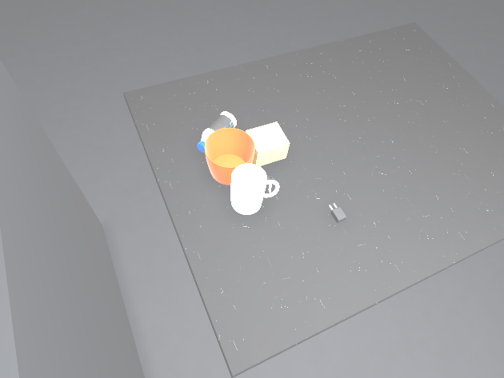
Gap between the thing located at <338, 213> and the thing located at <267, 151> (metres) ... 0.180
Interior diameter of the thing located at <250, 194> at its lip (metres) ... 0.079
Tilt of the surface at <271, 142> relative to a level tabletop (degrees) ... 0
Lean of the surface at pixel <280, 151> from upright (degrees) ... 0
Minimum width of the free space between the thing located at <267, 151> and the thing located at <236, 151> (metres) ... 0.008
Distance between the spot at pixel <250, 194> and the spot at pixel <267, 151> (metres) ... 0.169
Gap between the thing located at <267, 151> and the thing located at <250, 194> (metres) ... 0.066
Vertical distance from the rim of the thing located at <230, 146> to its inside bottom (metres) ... 0.093
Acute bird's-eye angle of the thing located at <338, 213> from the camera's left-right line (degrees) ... 64
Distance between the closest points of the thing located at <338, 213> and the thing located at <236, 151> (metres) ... 0.221
